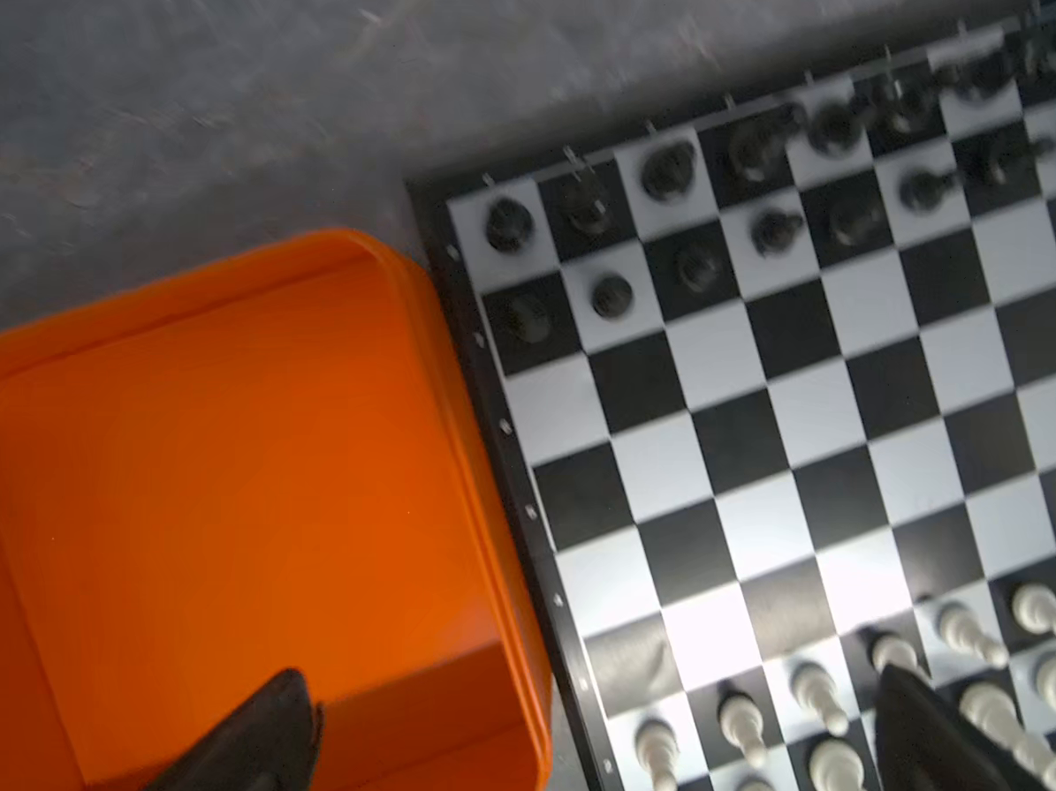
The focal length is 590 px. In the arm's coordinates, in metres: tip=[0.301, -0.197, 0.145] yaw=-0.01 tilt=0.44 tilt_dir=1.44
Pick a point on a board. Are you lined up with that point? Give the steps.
Board: at (839, 407)
Spot straight below the gripper: (570, 492)
Error right in the image ≈ 0.103 m
Error up in the image ≈ 0.029 m
Image right, in the arm's axes = (cos(yaw), sin(yaw)) = (cos(-0.01), sin(-0.01)) = (1.000, -0.010)
Image up, in the arm's axes = (-sin(yaw), cos(yaw)) = (0.010, 1.000)
Move = error right × image right + error up × image up = 0.103 × (1.000, -0.010) + 0.029 × (0.010, 1.000) = (0.103, 0.028) m
Goal = tip + move = (0.301, -0.197) + (0.103, 0.028) = (0.404, -0.169) m
Length of the move = √(0.103² + 0.028²) = 0.107 m
Lined up (within 0.02 m)? 0.107 ≥ 0.02, so no
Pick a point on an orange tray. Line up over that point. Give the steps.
Orange tray: at (167, 460)
Spot straight below the gripper: (570, 492)
Error right in the image ≈ -0.151 m
Error up in the image ≈ 0.010 m
Image right, in the arm's axes = (cos(yaw), sin(yaw)) = (cos(-0.01), sin(-0.01)) = (1.000, -0.010)
Image up, in the arm's axes = (-sin(yaw), cos(yaw)) = (0.010, 1.000)
Move = error right × image right + error up × image up = -0.151 × (1.000, -0.010) + 0.010 × (0.010, 1.000) = (-0.151, 0.012) m
Goal = tip + move = (0.301, -0.197) + (-0.151, 0.012) = (0.150, -0.185) m
Length of the move = √((-0.151)² + 0.012²) = 0.151 m
Lined up before the move (within 0.02 m)? 0.151 ≥ 0.02, so no
